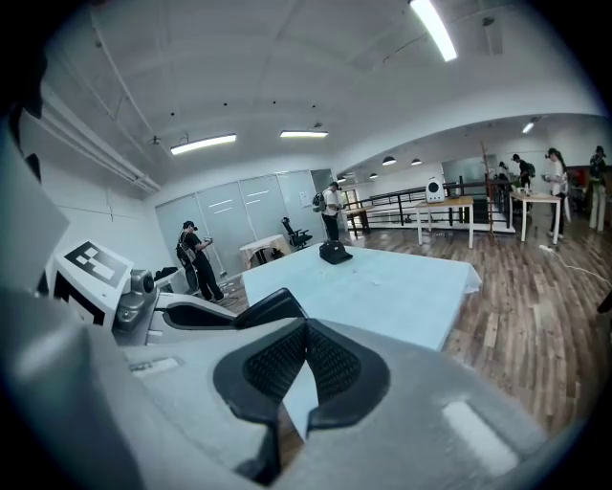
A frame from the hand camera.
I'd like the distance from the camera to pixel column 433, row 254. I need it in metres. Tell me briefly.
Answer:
About 1.86 m.
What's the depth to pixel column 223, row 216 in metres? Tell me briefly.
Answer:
3.09 m or so.
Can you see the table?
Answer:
Yes
